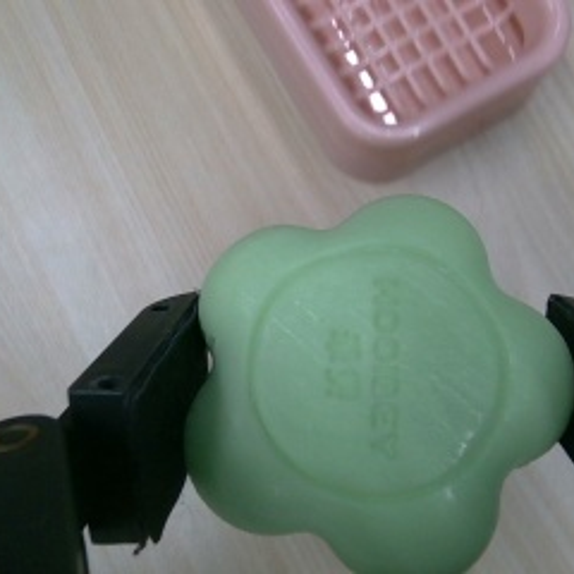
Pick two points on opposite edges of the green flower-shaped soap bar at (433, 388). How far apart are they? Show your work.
Real size ≈ 5.2 cm
Opposite edges: (213, 365), (570, 403)
Apparent size = sqrt((570 - 213)^2 + (403 - 365)^2) = 359 px
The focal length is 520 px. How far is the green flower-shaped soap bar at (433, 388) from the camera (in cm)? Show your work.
Distance = focal length * real size / apparent size = 520 * 5.2 / 359 = 7.5 cm
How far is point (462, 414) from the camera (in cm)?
6.9
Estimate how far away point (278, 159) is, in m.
0.19
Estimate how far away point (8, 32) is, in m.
0.19
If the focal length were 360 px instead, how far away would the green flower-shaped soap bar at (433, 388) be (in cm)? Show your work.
Distance = focal length * real size / apparent size = 360 * 5.2 / 359 = 5.2 cm
